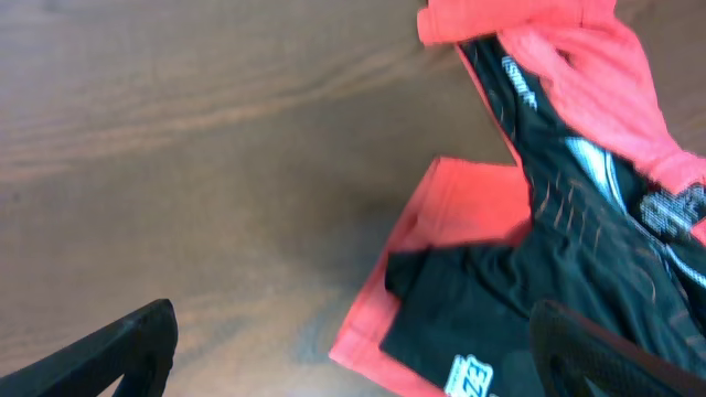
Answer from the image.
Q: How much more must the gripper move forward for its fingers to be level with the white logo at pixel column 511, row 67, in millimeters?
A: 260
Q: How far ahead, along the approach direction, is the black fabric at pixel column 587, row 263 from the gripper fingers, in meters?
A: 0.139
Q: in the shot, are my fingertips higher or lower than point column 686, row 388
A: higher
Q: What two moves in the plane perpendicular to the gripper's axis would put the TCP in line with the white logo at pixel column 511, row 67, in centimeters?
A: right 14.0 and up 4.5
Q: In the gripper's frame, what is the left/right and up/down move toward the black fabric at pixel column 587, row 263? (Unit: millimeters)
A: right 168 and down 76
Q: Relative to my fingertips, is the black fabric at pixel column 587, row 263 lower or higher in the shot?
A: higher
